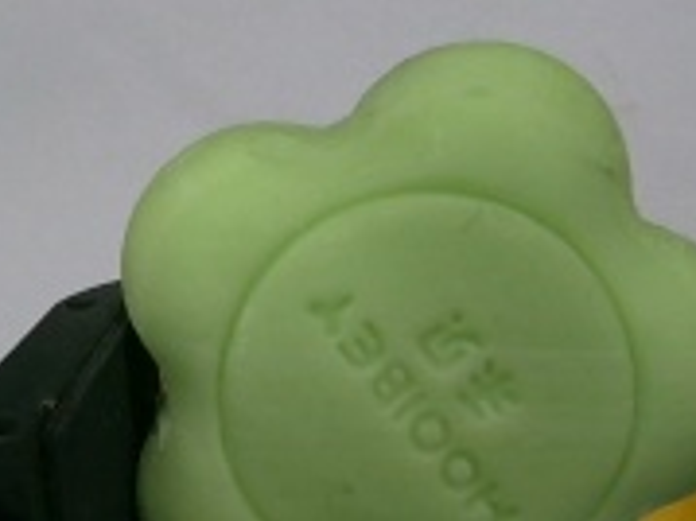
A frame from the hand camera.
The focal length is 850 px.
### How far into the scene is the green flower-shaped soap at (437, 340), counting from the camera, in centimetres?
Roughly 7.3 cm.

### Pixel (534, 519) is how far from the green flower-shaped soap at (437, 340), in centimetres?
1.8 cm

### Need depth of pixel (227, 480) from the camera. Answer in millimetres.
Close to 76 mm.

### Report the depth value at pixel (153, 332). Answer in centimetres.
I'd say 7.7 cm.

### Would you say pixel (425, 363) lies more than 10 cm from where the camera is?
no

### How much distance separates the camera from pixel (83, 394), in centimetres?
Maybe 7.3 cm.

